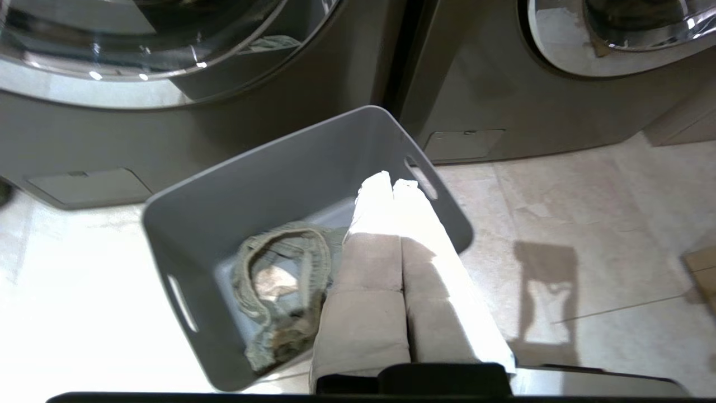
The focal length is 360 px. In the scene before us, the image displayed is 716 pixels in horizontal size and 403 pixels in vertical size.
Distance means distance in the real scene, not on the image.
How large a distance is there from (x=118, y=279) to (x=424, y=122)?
64.6 cm

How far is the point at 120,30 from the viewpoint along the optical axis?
400mm

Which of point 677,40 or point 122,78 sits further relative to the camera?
point 677,40

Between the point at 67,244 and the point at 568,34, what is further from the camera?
the point at 67,244

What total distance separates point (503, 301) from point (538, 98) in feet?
1.34

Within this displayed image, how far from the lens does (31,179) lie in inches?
22.74

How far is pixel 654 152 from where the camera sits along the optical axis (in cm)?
95.4

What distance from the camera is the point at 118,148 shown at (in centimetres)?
55.5

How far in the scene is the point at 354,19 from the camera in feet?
1.55

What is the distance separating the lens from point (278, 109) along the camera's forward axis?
583 mm

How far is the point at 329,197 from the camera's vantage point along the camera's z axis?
2.346ft

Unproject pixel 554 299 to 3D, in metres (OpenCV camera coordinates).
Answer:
(0.415, 0.194, 0.767)

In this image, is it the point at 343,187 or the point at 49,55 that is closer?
the point at 49,55

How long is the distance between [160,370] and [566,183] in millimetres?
952

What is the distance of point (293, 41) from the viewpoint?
46.4cm

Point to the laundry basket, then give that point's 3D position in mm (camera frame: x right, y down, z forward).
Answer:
(269, 184), at (-140, -35, 573)

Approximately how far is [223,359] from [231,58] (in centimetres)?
38.8

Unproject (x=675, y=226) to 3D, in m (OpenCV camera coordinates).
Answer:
(0.765, 0.045, 0.869)
